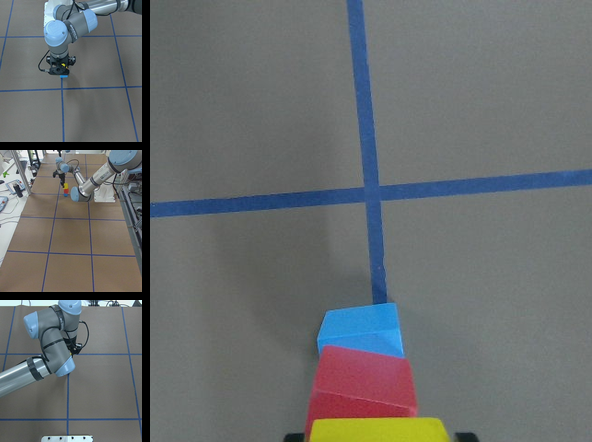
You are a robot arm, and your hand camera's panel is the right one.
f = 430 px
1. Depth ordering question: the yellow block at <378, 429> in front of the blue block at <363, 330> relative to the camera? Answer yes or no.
yes
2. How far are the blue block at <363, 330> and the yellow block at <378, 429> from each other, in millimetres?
93 millimetres
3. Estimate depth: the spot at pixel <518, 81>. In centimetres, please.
27.3 centimetres
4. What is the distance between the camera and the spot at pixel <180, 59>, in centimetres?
27.0 centimetres
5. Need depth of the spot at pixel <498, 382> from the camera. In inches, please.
11.8 inches
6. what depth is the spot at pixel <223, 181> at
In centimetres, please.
28.0 centimetres
